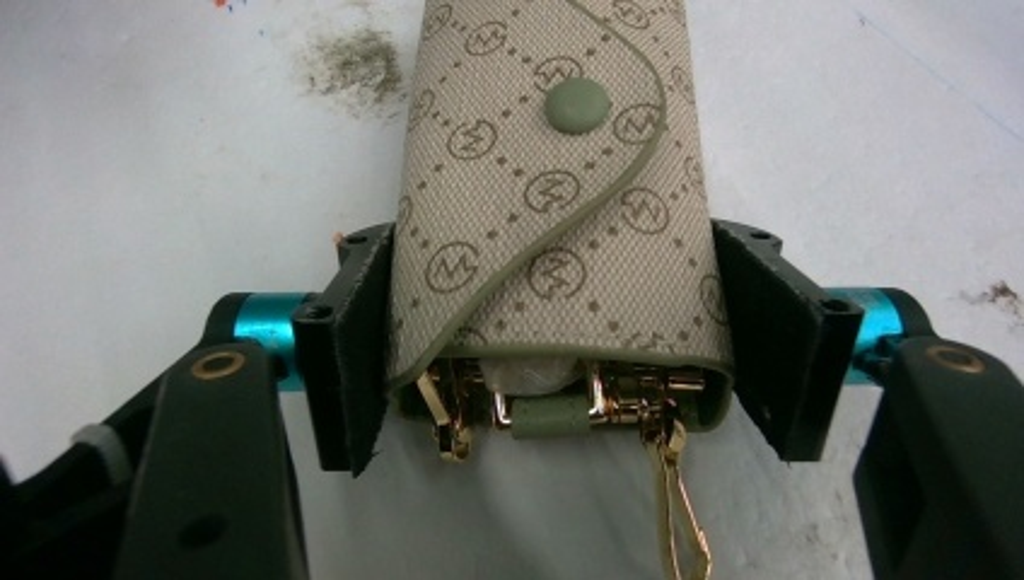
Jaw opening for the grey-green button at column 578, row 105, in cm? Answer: I'd put it at 1.0cm.
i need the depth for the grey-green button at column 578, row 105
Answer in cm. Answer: It's 8.0cm away.
